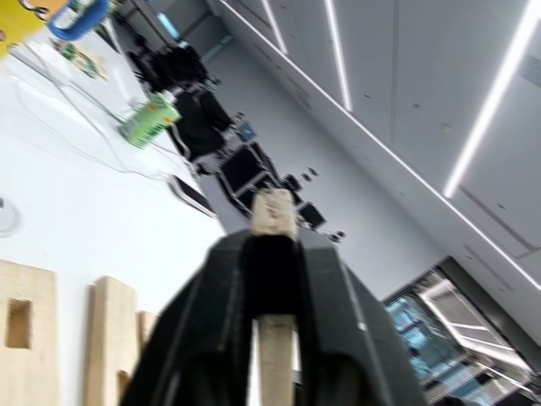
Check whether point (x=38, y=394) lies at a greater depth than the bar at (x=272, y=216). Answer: yes
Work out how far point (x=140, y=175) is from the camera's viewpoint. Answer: 21.9in
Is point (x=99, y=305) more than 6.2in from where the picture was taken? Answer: yes
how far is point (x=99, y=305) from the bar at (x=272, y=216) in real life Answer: 9.7in
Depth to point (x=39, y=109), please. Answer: 16.1in
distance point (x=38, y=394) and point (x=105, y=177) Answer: 13.6in
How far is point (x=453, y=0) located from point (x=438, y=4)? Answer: 5.4in
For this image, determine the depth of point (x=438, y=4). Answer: 85.1in
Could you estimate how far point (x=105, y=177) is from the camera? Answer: 17.2in
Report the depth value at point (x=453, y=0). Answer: 80.4in
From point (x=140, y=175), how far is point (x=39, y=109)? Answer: 7.3in
